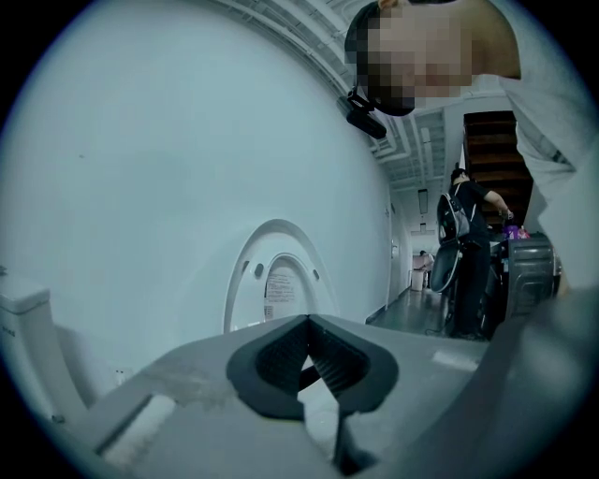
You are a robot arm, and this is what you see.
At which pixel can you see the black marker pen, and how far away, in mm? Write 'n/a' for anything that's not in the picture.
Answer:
n/a
